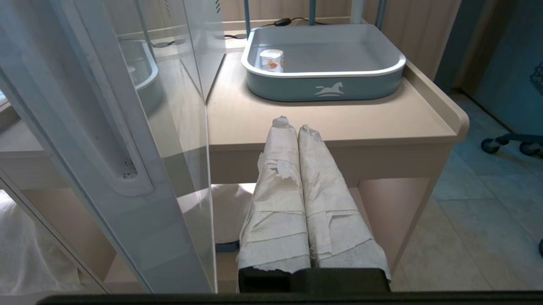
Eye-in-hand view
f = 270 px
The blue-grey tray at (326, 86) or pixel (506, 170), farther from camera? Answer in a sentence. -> I think pixel (506, 170).
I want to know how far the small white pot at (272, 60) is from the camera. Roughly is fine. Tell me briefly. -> Roughly 23in.
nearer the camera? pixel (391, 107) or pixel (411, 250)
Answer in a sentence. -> Pixel (391, 107) is closer to the camera.
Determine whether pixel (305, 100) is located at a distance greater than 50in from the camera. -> No
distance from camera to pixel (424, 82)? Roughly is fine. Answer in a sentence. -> It's roughly 21in from the lens.
